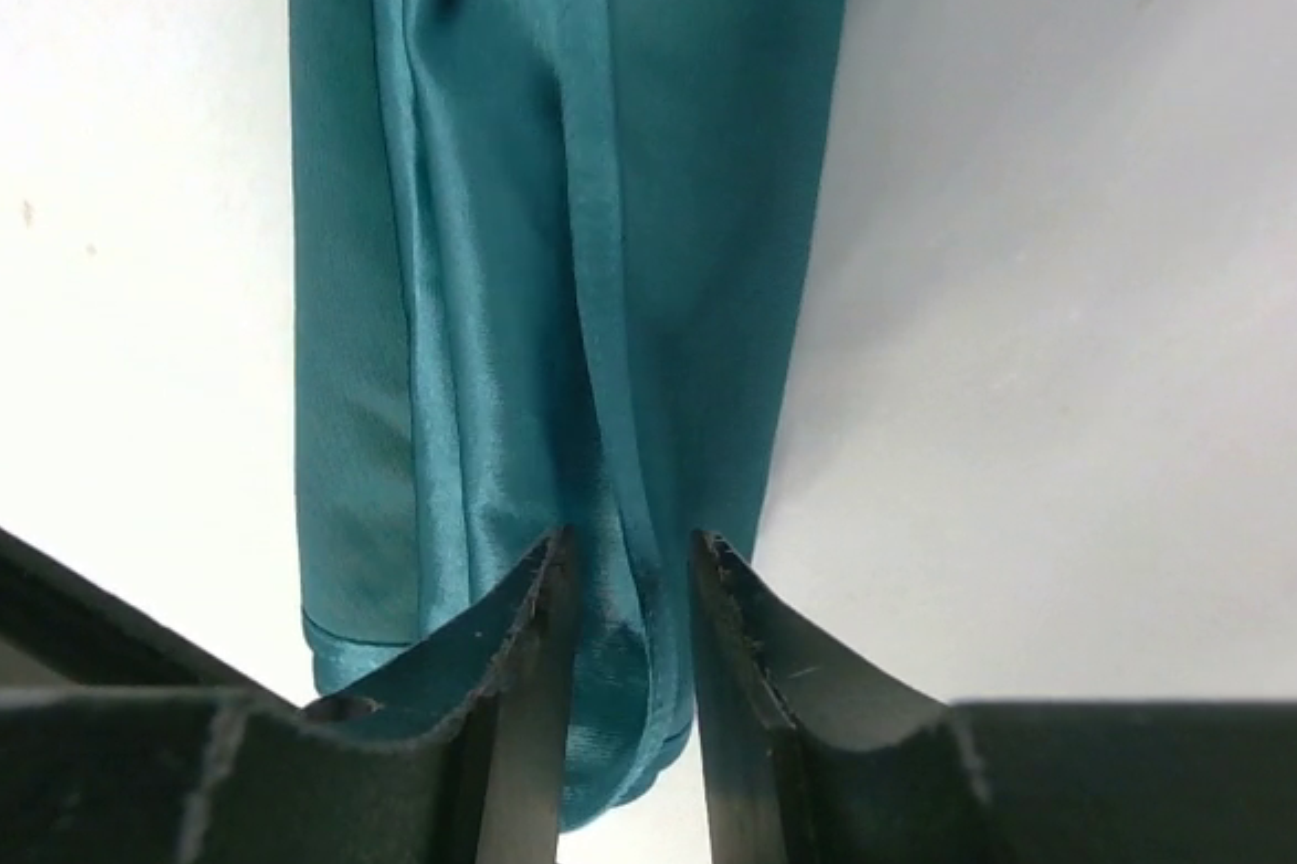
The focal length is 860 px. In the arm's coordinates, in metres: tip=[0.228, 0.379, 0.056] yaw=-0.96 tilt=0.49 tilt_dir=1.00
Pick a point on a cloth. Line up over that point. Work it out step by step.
Cloth: at (562, 244)
Spot straight below the gripper: (646, 495)
Error right in the picture ≈ -0.017 m
Error up in the picture ≈ 0.045 m
Picture right, in the arm's axes = (cos(yaw), sin(yaw)) = (cos(-0.96), sin(-0.96)) = (0.574, -0.819)
Picture up, in the arm's axes = (-sin(yaw), cos(yaw)) = (0.819, 0.574)
Move = error right × picture right + error up × picture up = -0.017 × (0.574, -0.819) + 0.045 × (0.819, 0.574) = (0.027, 0.040) m
Target = tip + move = (0.228, 0.379) + (0.027, 0.040) = (0.255, 0.419) m
Length of the move = √(0.027² + 0.040²) = 0.048 m
Lined up before moving (within 0.02 m)? 0.048 ≥ 0.02, so no
